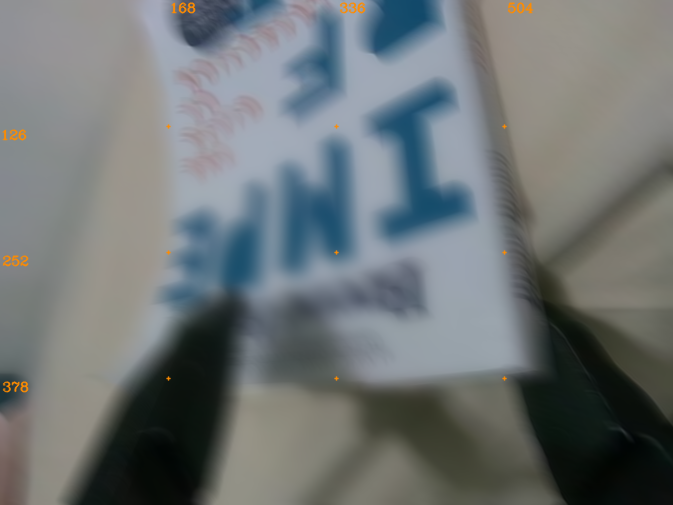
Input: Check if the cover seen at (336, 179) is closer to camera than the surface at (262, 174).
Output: Yes.
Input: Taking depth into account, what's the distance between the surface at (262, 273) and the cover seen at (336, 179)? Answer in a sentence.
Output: They're about 3.6 centimeters apart.
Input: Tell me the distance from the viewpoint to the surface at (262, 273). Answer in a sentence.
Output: That's 13.0 centimeters.
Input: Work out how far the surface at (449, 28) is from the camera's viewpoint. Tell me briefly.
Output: Somewhere near 10.8 centimeters.
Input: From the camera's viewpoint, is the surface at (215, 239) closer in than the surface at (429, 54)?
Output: No.
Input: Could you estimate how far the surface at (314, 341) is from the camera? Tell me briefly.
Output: Roughly 10.7 centimeters from the viewpoint.
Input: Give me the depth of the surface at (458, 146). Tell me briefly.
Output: Estimated at 9.8 centimeters.
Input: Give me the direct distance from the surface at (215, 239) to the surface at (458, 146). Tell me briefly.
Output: Best guess: 9.3 centimeters.
